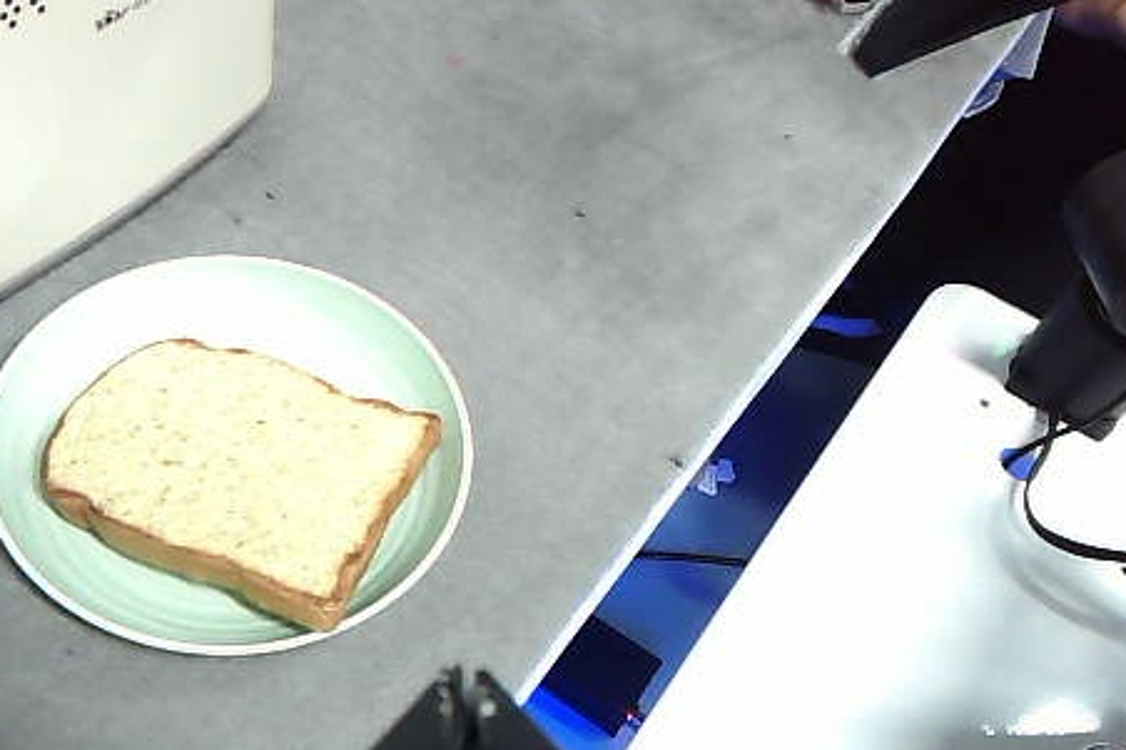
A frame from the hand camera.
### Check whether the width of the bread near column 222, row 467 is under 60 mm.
no

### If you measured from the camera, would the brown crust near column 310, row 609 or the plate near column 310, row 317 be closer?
For the brown crust near column 310, row 609 versus the plate near column 310, row 317, closer to the camera is the brown crust.

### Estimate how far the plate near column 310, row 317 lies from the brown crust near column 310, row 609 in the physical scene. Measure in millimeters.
The distance from the brown crust near column 310, row 609 to the plate near column 310, row 317 is 158 mm.

